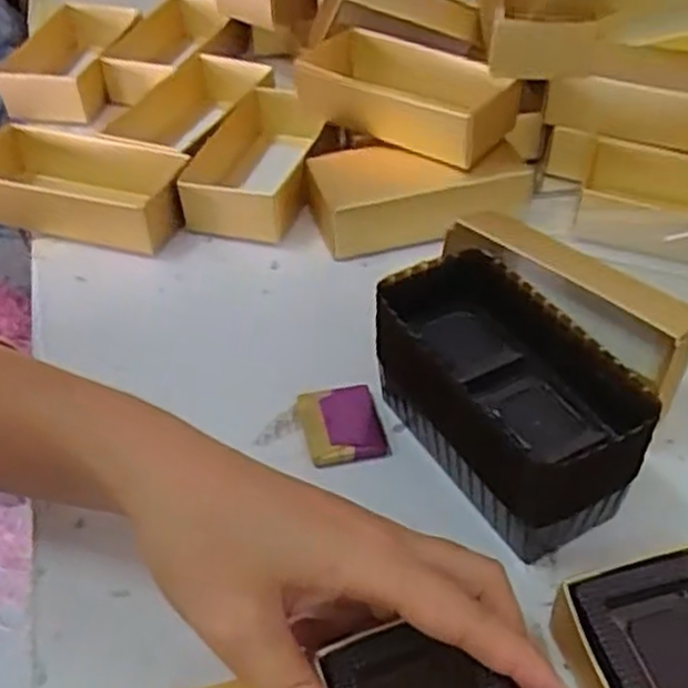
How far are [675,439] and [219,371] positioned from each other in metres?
0.23

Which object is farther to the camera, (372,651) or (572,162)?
(572,162)

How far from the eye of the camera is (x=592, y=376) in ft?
1.03

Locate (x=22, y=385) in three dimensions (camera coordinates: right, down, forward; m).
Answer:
(-0.109, 0.015, 0.295)

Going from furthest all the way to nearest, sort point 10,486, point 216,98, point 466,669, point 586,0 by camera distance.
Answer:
point 216,98
point 586,0
point 10,486
point 466,669

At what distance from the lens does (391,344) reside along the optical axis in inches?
13.40

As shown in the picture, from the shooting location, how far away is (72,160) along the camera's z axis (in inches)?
20.22

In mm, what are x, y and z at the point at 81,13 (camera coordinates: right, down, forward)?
(-191, -241, 655)

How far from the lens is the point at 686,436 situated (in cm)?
35.3

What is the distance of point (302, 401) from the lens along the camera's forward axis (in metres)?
0.37

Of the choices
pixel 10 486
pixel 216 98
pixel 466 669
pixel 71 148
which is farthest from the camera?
pixel 216 98

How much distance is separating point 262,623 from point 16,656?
98.9 cm

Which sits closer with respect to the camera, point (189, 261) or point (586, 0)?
point (586, 0)

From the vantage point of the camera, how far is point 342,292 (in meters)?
0.45

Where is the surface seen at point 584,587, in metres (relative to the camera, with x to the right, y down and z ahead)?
(0.080, 0.081, 0.269)

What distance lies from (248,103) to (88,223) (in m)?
0.14

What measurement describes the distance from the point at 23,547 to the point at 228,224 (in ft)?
2.90

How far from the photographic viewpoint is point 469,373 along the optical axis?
328mm

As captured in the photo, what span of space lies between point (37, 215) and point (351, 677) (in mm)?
323

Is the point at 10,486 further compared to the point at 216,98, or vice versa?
the point at 216,98

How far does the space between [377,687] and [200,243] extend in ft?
0.95

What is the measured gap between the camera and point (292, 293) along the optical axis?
454 millimetres

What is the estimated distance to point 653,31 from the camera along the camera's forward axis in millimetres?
499
